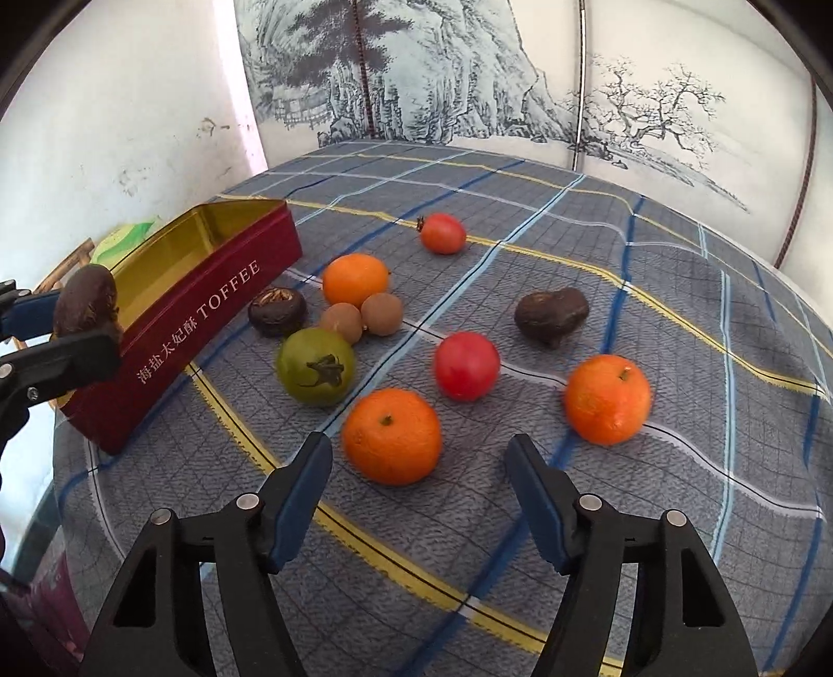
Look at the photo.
What does the red tomato at x=467, y=360 measure across? Answer: Approx. 1.2 in.
In three-dimensional space, how far apart are the green tomato at x=313, y=363 and the red tomato at x=467, y=360? Answer: Approx. 2.6 in.
What is the distance between the camera and the red tomato at x=467, y=360? Answer: Approx. 5.4 in.
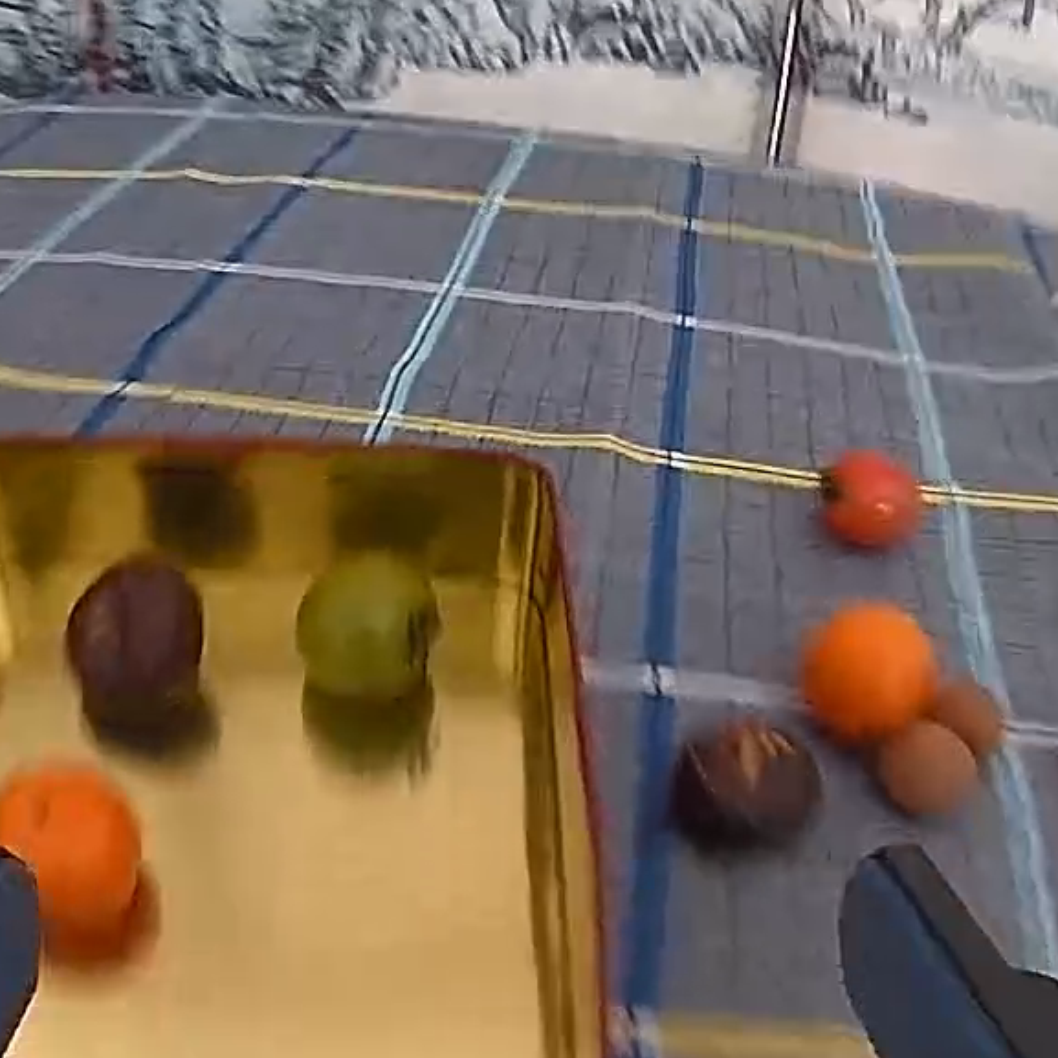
What does the greenish fruit at x=373, y=607 measure across? Answer: Approx. 1.4 in.
In three-dimensional space, how far apart are the greenish fruit at x=373, y=607 and the orange at x=871, y=666? Answer: Approx. 5.2 in.
What is the distance between the camera and the orange at x=871, y=666? Answer: Approx. 11.0 in.
